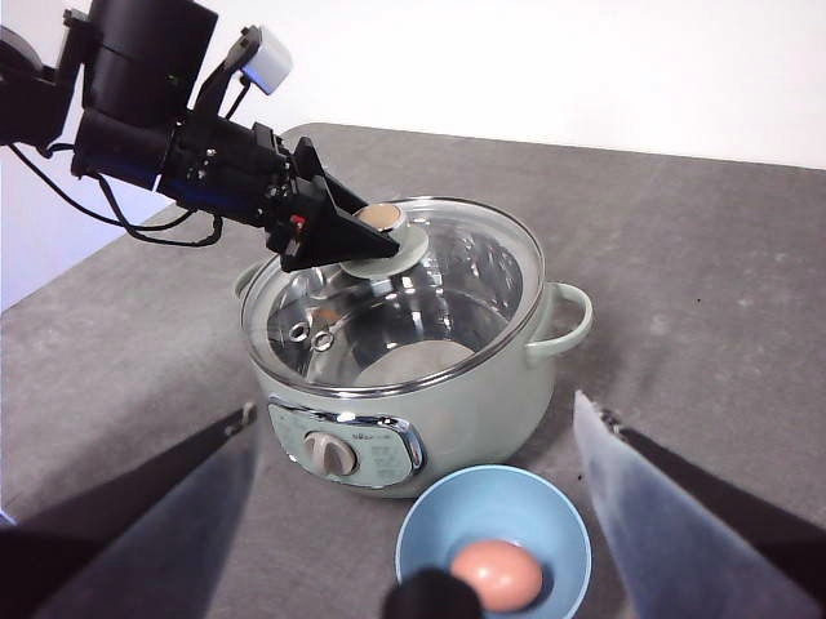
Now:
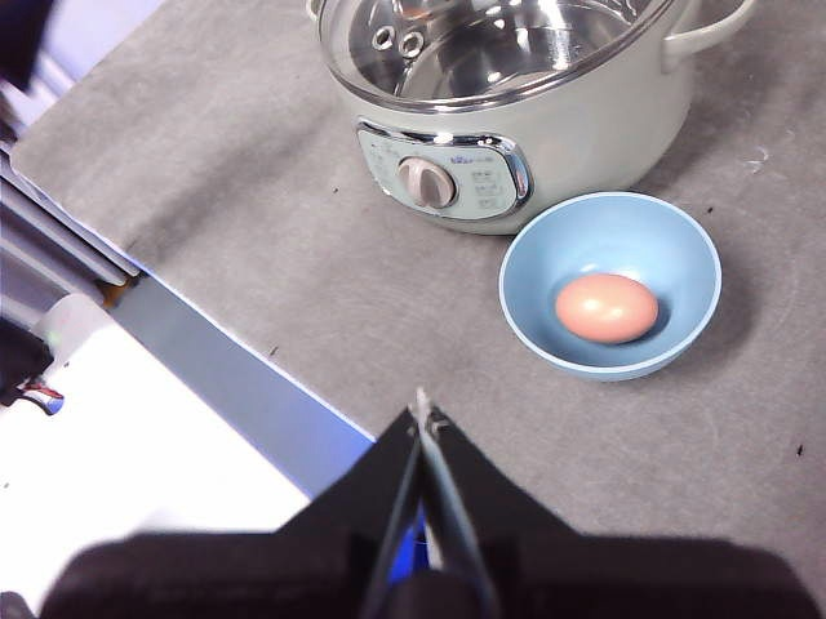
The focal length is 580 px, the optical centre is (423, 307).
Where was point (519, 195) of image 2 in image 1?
[414, 466]
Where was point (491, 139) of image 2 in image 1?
[388, 420]
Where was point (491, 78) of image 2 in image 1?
[390, 350]
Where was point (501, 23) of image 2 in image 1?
[398, 306]
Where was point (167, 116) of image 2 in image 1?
[74, 364]
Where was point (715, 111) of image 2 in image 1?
[576, 388]
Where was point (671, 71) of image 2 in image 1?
[535, 367]
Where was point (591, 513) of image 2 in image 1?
out of view
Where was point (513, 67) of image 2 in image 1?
[409, 343]
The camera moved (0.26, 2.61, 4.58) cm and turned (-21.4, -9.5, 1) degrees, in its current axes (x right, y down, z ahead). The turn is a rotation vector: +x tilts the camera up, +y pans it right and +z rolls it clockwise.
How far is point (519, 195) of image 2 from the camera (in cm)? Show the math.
In image 1: (414, 466)
Lens distortion: small
With the camera's turn undone = (414, 466) rotated by (21.4, 9.5, -1) degrees = (512, 245)
Disparity in y = 245 - 195 = 50 px
Pixels from centre = 245 - 307 = -62 px
Depth = (focal length · move down - pixels from centre · move ahead) / disparity = (580 · 2.61 - (-62) · 4.58) / 50 = (1513.8 - (-283.96)) / 50 = 1797.76 / 50 = 36.0 cm
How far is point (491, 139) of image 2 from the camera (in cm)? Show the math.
In image 1: (388, 420)
Lens distortion: small
With the camera's turn undone = (388, 420) rotated by (21.4, 9.5, -1) degrees = (486, 200)
Disparity in y = 200 - 139 = 61 px
Pixels from centre = 200 - 307 = -107 px
Depth = (focal length · move down - pixels from centre · move ahead) / disparity = (580 · 2.61 - (-107) · 4.58) / 61 = (1513.8 - (-490.06)) / 61 = 2003.86 / 61 = 32.9 cm
